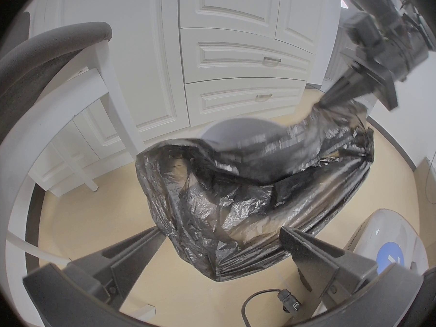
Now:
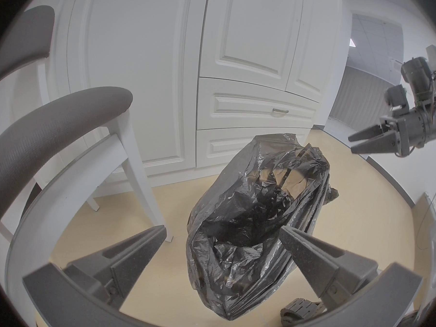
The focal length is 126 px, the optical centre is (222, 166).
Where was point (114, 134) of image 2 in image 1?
[93, 68]
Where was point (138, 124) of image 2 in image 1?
[122, 87]
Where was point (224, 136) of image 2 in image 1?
[215, 89]
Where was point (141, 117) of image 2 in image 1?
[124, 79]
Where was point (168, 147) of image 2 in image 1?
[157, 107]
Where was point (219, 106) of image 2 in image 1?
[205, 56]
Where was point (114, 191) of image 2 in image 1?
[110, 167]
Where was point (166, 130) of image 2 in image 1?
[153, 88]
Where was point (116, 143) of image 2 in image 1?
[96, 76]
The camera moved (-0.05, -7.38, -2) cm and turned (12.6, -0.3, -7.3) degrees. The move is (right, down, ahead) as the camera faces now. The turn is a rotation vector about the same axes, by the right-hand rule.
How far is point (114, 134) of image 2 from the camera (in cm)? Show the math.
In image 1: (93, 68)
Lens distortion: too large to triangulate
Depth by eye ≈ 12.8 cm
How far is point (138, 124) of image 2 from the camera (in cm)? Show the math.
In image 1: (122, 87)
Lens distortion: too large to triangulate
Depth by eye ≈ 34.6 cm
